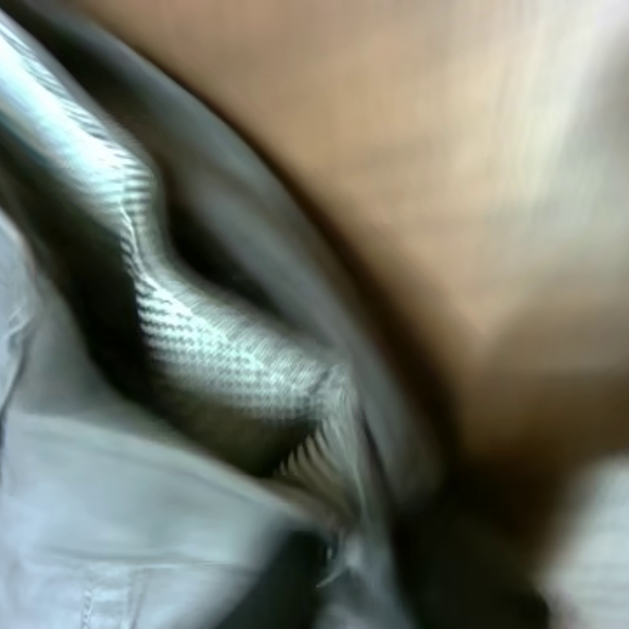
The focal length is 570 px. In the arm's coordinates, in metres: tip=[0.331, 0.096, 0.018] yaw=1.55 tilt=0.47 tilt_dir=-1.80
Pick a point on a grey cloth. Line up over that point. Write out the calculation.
Grey cloth: pixel (25, 509)
Where the gripper would land: (374, 508)
Offset right in the image ≈ -0.121 m
Offset up in the image ≈ -0.050 m
Image right, in the arm's axes = (cos(yaw), sin(yaw)) = (cos(1.55), sin(1.55)) = (0.021, 1.000)
Image up, in the arm's axes = (-sin(yaw), cos(yaw)) = (-1.000, 0.021)
Move = offset right × image right + offset up × image up = -0.121 × (0.021, 1.000) + (-0.050) × (-1.000, 0.021) = (0.047, -0.122) m
Goal = tip + move = (0.331, 0.096) + (0.047, -0.122) = (0.378, -0.026) m
Length of the move = √(0.047² + (-0.122)²) = 0.131 m
Already lined up (within 0.02 m)? 0.131 ≥ 0.02, so no
